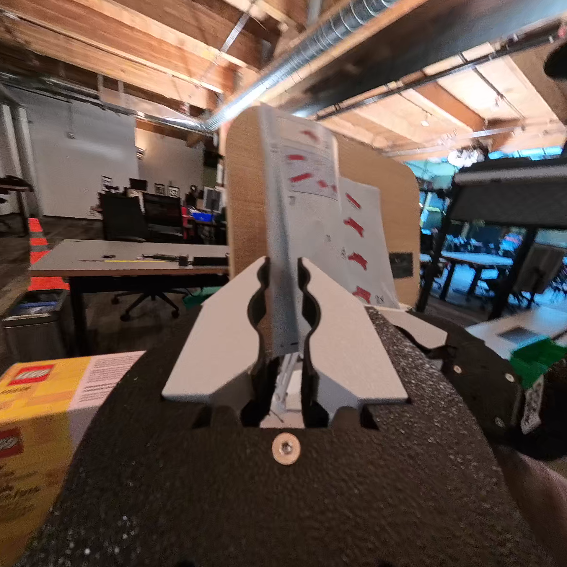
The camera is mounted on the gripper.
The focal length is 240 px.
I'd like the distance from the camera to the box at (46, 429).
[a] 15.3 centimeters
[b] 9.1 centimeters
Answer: a
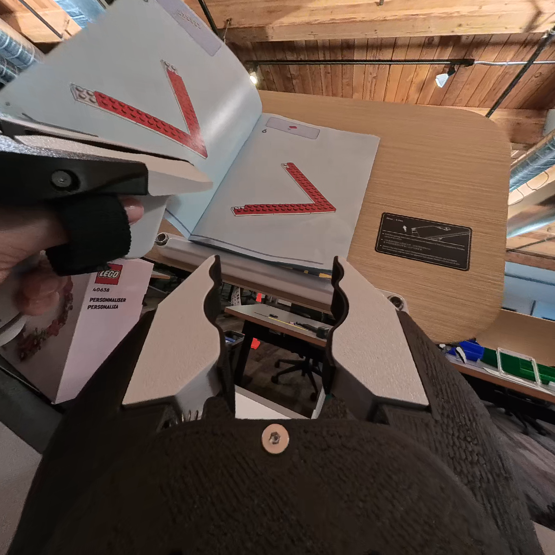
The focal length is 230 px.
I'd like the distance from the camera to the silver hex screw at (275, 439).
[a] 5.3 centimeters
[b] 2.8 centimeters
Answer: a
